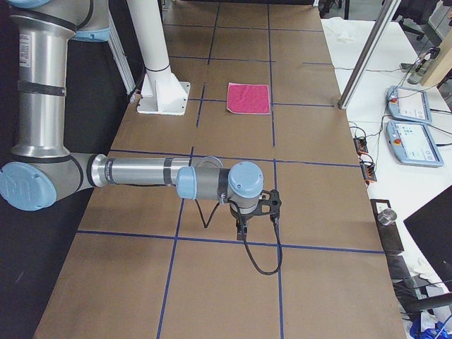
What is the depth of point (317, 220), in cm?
106.2
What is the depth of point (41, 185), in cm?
56.0
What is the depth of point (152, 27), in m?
1.10
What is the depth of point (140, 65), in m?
1.29
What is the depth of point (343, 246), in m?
1.00
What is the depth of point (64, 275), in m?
0.94
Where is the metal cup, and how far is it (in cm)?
(388, 217), 107.9 cm
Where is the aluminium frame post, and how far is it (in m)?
(388, 10), 1.016 m
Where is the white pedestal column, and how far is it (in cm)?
(161, 92), 136.2 cm
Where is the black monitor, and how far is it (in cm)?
(431, 225), 88.3 cm
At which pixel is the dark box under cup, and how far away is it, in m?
(391, 239), 1.055 m
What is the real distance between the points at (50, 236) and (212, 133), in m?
0.83
